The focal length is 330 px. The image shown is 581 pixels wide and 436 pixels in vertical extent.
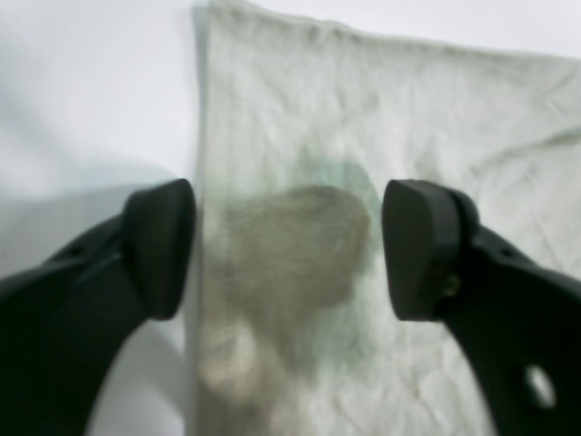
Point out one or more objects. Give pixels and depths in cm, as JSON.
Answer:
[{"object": "t-shirt", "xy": [417, 120], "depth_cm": 13.6}]

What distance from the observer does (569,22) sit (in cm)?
14.4

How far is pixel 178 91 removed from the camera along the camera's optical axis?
0.122 metres

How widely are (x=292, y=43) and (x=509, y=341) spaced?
125 mm

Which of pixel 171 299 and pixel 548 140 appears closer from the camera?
pixel 171 299

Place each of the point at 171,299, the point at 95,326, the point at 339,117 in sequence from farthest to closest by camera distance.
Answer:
the point at 339,117 > the point at 171,299 > the point at 95,326

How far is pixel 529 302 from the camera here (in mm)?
62

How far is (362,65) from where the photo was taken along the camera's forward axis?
0.135 metres

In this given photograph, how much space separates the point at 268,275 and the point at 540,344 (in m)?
0.082

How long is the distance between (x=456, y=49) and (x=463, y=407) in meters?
0.145

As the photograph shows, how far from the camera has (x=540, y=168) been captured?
0.470ft

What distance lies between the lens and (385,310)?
0.123 meters

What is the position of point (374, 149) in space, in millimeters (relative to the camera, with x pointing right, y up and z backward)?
(33, 27, -131)

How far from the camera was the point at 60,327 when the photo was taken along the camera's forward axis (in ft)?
0.206

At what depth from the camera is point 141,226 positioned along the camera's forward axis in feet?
0.264

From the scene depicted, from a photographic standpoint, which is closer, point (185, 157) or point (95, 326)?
point (95, 326)

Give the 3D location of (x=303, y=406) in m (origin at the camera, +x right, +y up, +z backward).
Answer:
(0.005, -0.067, -0.117)

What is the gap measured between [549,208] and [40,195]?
20.1cm
